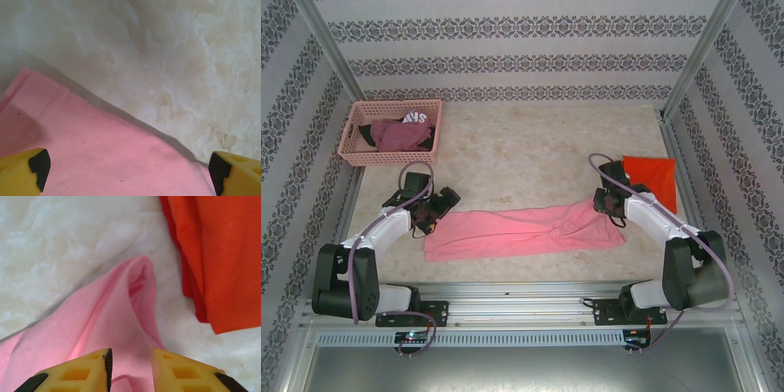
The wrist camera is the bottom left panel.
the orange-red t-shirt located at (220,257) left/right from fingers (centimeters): right 6.0
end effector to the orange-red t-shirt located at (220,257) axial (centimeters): 3.8
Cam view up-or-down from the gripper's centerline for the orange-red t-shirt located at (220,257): up
